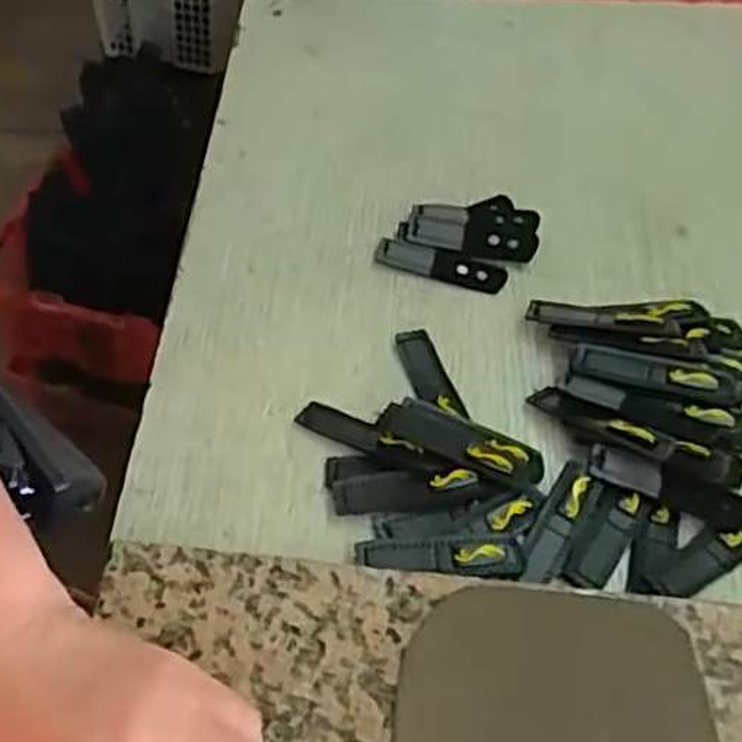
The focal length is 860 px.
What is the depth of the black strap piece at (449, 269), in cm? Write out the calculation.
Edges: (376, 249), (506, 282)
Actual span ~ 8.2 cm
Span in the image = sqrt((506 - 376)**2 + (282 - 249)**2) = 134 px
Depth = focal length * actual span / span in the image = 860 * 8.2 / 134 = 52.6 cm
